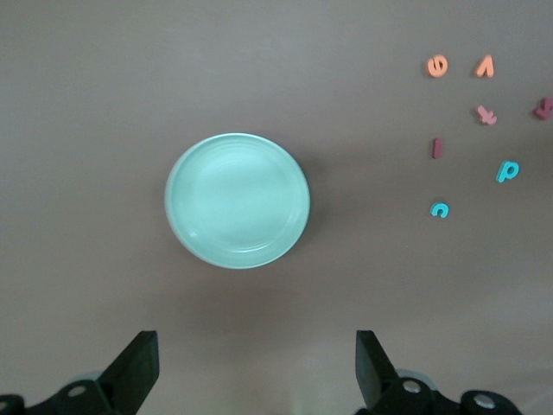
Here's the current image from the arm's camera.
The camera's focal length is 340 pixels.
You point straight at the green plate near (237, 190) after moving 50 mm left and 64 mm up.
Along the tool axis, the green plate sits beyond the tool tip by 323 mm.
